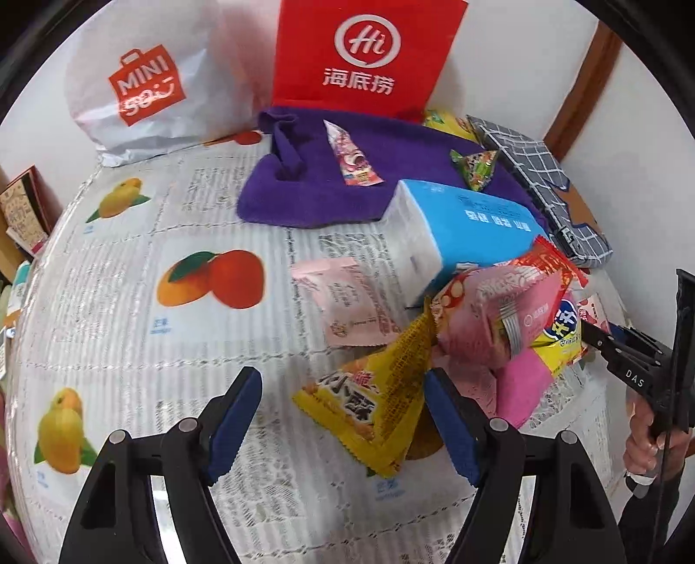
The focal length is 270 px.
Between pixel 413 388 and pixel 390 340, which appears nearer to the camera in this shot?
pixel 413 388

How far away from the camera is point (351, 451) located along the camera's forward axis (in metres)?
0.122

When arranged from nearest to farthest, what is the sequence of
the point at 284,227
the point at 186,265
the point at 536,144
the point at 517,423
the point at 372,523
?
1. the point at 372,523
2. the point at 517,423
3. the point at 186,265
4. the point at 284,227
5. the point at 536,144

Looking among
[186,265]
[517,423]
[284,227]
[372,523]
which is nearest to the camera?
[372,523]

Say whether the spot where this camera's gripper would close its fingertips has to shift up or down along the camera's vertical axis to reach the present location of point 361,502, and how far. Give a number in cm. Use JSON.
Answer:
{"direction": "down", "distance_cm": 7.3}

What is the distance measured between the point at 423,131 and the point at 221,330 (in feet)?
1.278

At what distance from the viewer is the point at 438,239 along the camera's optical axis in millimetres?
154

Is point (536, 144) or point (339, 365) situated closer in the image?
point (339, 365)

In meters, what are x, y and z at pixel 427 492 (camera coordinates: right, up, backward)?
(0.049, -0.111, -0.120)

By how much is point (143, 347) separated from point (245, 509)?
0.388ft

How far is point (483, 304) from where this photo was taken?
0.111 metres

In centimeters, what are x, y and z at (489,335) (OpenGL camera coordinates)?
(6.9, -1.6, -11.1)

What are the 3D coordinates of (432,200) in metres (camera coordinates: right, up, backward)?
(0.063, 0.072, -0.172)

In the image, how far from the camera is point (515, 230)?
0.179 metres

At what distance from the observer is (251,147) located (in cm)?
27.8

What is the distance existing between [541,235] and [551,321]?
7.7 centimetres

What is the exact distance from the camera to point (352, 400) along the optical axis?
0.126 metres

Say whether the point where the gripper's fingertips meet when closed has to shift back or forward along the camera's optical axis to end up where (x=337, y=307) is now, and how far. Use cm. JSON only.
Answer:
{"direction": "forward", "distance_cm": 2.7}

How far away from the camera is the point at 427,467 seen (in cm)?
12.9

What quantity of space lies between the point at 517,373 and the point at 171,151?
1.414 feet

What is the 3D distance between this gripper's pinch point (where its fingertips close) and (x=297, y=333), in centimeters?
4.8

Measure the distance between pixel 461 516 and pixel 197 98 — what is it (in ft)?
1.489

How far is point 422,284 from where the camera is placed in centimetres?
17.0

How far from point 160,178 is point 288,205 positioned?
0.580 feet

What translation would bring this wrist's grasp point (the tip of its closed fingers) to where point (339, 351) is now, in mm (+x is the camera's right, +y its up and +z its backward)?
(-2, 3, -35)

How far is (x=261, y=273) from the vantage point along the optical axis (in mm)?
184

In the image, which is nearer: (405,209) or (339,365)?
(339,365)
